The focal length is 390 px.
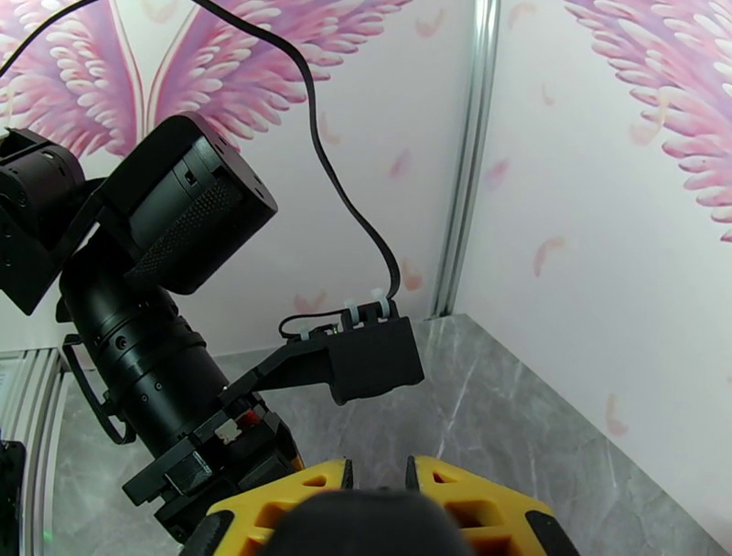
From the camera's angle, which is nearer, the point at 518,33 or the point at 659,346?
the point at 659,346

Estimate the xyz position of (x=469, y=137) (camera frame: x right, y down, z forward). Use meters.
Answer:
(0.160, -0.240, 0.616)

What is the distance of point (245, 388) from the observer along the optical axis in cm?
15.1

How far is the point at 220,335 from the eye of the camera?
0.57 meters

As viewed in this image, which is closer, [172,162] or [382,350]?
[172,162]

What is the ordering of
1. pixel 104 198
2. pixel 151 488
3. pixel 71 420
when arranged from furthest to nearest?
pixel 71 420 → pixel 104 198 → pixel 151 488

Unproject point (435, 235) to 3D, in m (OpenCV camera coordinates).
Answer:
(0.104, -0.076, 0.682)

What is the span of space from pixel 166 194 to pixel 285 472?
118mm

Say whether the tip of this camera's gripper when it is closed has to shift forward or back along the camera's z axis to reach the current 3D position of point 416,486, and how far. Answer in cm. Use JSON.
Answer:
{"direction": "back", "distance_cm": 1.8}

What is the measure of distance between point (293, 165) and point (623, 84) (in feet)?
1.56

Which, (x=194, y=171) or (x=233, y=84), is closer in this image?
(x=194, y=171)

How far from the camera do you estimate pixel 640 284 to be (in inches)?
15.54

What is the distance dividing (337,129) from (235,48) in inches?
7.76

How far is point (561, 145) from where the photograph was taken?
48.3 cm

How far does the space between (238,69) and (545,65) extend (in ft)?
1.47

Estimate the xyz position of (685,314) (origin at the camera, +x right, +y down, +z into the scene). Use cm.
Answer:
(36.3, 4.2, 33.4)

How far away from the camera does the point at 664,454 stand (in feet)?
1.11

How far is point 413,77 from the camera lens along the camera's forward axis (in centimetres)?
54.8

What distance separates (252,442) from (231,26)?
0.51 meters

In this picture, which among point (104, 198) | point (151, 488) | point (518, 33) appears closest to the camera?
point (151, 488)

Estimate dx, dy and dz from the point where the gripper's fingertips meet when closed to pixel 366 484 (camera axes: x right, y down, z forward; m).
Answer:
(-0.013, 0.167, 0.273)

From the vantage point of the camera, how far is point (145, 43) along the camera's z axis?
0.36 meters

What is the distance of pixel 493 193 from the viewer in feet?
2.04

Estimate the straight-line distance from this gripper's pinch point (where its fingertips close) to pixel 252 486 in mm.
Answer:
69

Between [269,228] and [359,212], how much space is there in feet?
0.47

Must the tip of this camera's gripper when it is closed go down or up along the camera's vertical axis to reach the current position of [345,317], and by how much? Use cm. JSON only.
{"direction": "up", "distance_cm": 3.0}

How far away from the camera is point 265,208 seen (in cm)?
15.2
